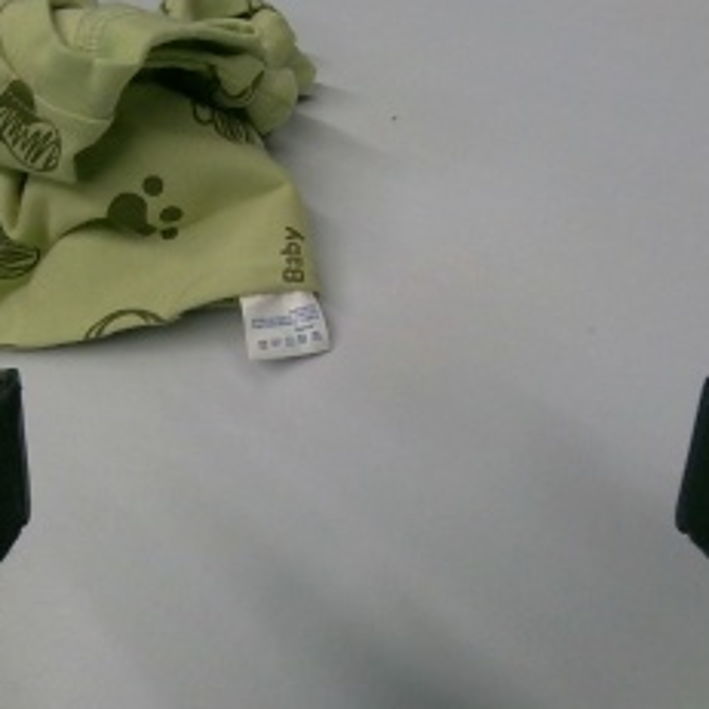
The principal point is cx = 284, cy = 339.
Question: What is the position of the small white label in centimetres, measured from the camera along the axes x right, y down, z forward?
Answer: (-0.1, -0.5, 20.2)

